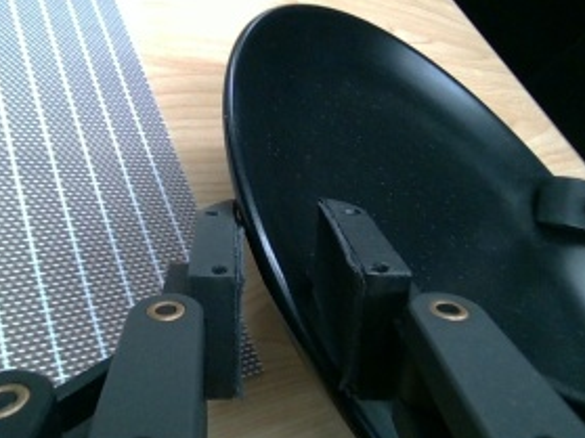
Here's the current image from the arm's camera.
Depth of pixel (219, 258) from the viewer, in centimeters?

Around 8.1 cm.

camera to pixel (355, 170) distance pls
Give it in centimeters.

19.5 cm from the camera.

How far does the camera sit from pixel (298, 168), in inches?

I'd say 6.8 in.

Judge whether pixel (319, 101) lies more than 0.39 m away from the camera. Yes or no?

No.

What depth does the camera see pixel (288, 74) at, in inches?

Roughly 7.3 in from the viewpoint.

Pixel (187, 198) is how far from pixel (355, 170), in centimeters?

I'd say 7.1 cm.

